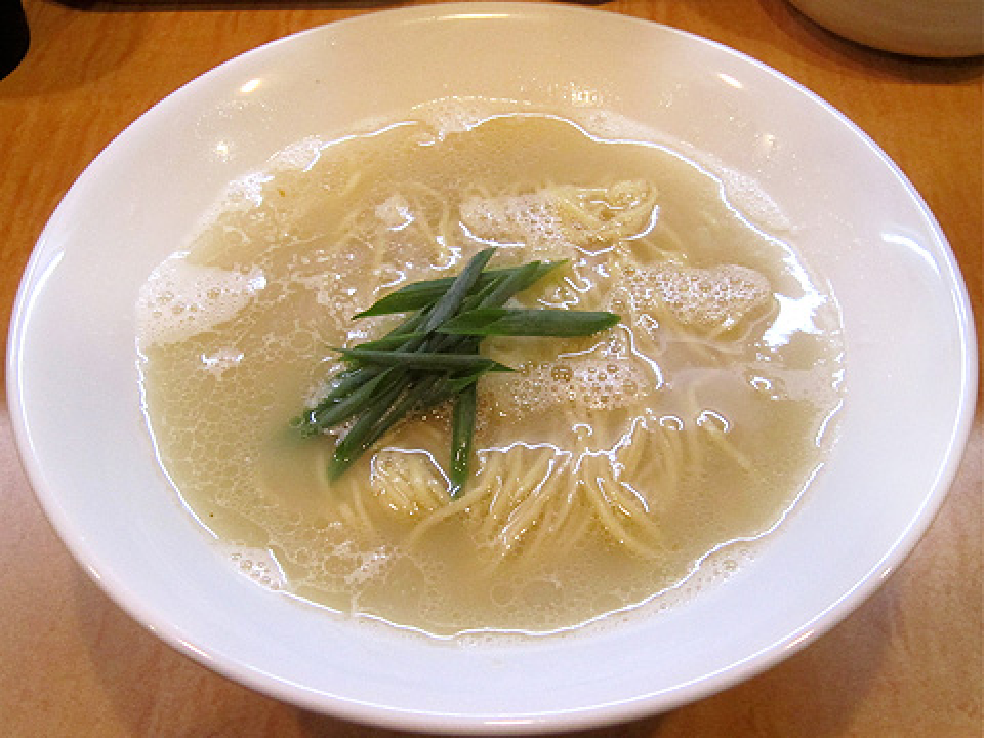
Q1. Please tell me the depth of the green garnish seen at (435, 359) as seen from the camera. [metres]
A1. Roughly 0.314 metres from the viewpoint.

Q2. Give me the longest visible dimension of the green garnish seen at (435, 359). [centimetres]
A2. close to 7.2 centimetres

